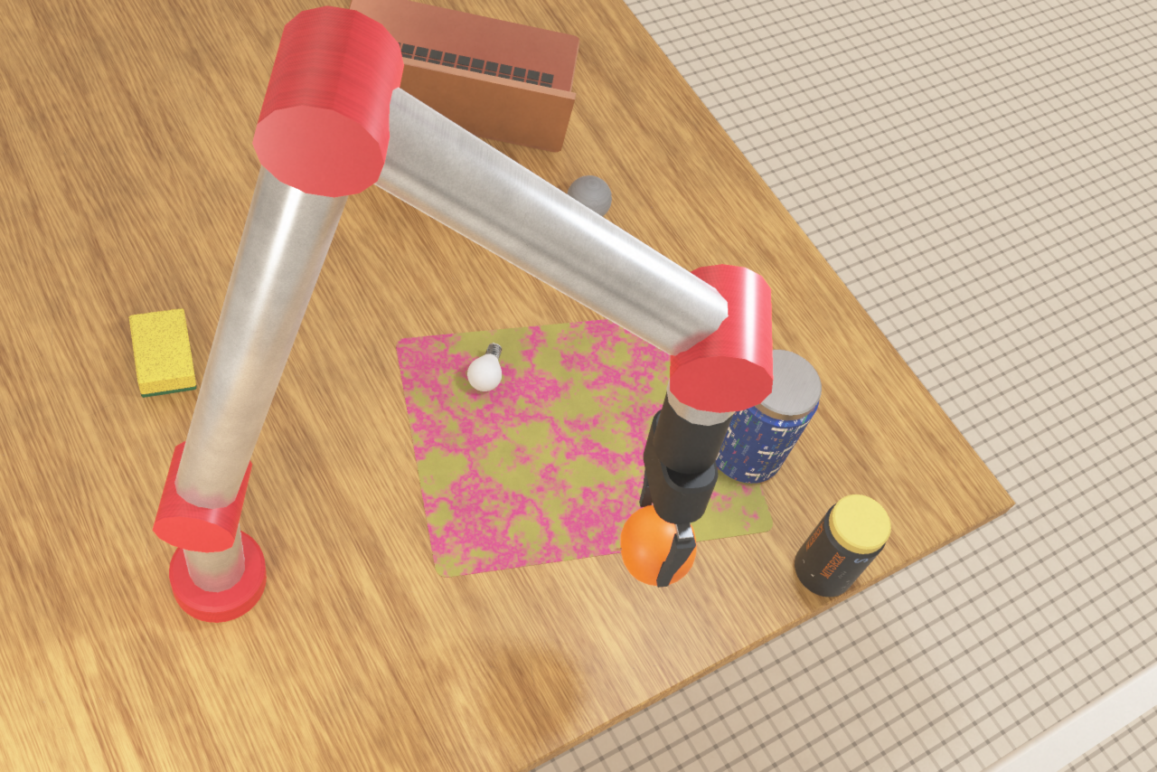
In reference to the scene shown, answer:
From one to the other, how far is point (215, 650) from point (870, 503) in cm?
67.0

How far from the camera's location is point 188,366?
1.341 m

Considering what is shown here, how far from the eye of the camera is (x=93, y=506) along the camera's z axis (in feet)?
4.179

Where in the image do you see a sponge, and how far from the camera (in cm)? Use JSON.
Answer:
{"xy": [162, 353], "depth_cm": 134.4}

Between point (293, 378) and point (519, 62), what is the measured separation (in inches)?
22.68

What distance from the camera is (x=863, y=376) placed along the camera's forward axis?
1.523 m

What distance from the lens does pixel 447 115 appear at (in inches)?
61.67

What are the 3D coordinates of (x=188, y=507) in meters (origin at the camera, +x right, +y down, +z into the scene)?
(-0.329, 0.102, 1.054)

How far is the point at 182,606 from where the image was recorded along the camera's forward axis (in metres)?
1.220

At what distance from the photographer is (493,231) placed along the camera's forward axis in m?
0.730

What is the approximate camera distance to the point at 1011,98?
3139 mm

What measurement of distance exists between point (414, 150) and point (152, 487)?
741 millimetres

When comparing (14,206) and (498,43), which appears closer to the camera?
(14,206)

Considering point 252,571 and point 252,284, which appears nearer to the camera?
point 252,284

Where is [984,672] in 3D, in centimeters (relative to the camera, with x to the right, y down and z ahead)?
(74.3, 52.3, 228.6)

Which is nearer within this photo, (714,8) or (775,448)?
(775,448)

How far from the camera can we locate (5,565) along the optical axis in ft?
4.026

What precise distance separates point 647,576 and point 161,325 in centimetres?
62.3

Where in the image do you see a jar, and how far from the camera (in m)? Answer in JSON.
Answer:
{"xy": [842, 545], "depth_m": 1.261}
